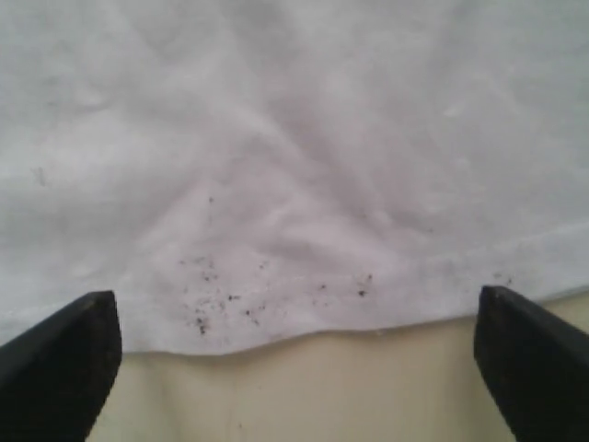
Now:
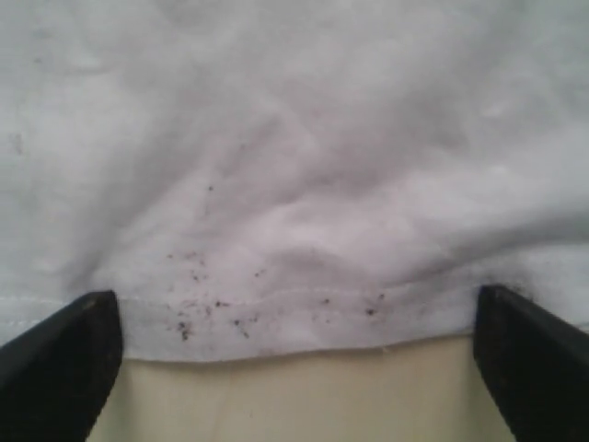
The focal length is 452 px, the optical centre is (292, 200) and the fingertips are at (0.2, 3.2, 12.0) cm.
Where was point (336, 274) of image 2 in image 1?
[329, 263]
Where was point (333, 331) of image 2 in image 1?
[332, 313]
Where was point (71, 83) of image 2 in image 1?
[80, 120]
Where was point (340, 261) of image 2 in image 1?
[332, 251]
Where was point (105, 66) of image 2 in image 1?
[107, 102]
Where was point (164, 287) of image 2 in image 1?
[180, 289]
